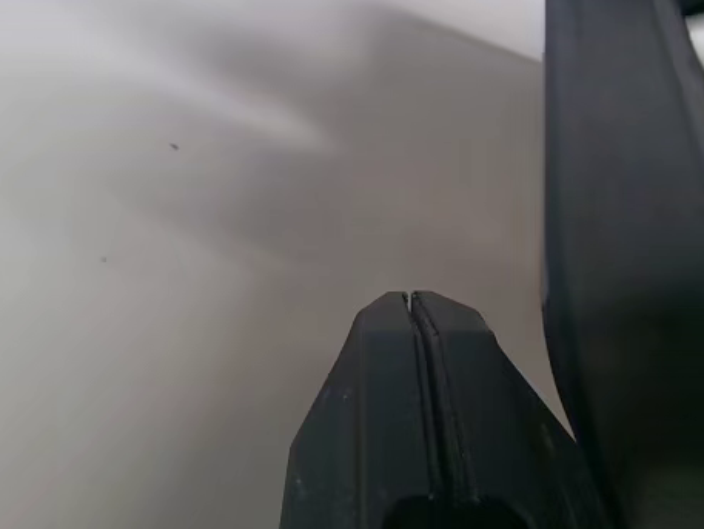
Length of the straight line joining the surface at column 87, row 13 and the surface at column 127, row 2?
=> 12 millimeters
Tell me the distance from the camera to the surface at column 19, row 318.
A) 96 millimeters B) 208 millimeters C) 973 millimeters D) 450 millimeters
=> A) 96 millimeters
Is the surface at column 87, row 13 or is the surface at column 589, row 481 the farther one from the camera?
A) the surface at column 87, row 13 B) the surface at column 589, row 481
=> A) the surface at column 87, row 13
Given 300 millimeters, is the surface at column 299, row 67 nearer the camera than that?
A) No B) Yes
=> B) Yes
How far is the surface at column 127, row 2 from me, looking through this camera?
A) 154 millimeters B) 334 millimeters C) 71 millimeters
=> A) 154 millimeters
